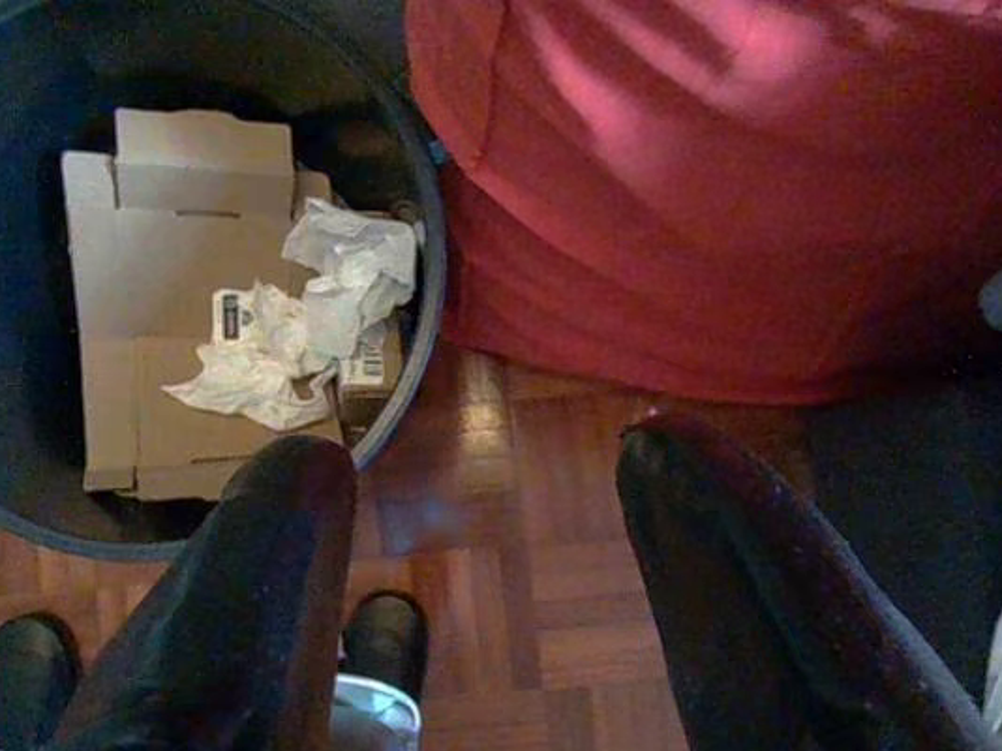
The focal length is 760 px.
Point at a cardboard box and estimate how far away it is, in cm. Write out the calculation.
Position in the image: (181, 216)
Edges: (196, 111), (196, 496)
Apparent span = 496 - 111 = 385 px
Physical span: about 23.6 cm
Depth = focal length * physical span / apparent span = 760 * 23.6 / 385 = 46.6 cm
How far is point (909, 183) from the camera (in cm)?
29.1
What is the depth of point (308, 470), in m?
0.086
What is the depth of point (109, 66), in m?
0.428
